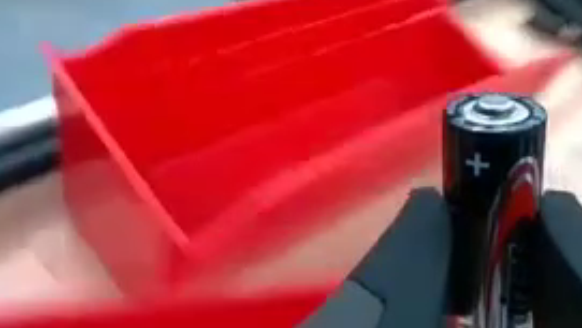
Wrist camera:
I'm trying to figure out if point column 333, row 82 or point column 531, row 136 is closer to the camera. Which? Reply in plain English.
Answer: point column 531, row 136
Of the two, point column 473, row 46 and point column 419, row 217, which one is farther back? Reply in plain English.
Answer: Point column 473, row 46 is deeper.
Is point column 144, row 211 nearer to the camera than point column 561, row 185, or the other way round? Reply in plain English.
Answer: It's point column 144, row 211.
